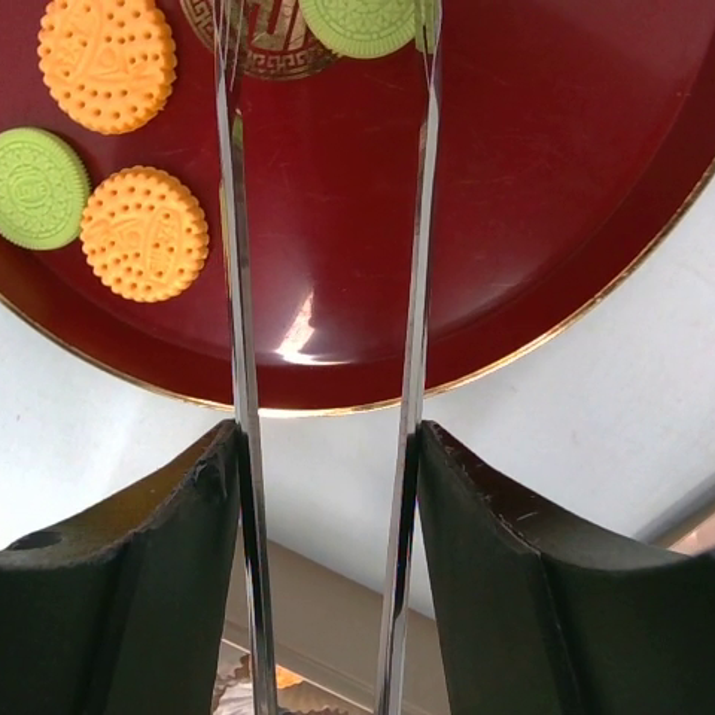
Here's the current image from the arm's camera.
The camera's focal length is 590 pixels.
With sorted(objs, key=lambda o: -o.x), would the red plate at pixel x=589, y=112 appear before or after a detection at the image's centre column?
Before.
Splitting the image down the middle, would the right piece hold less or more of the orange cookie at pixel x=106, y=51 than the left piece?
Less.
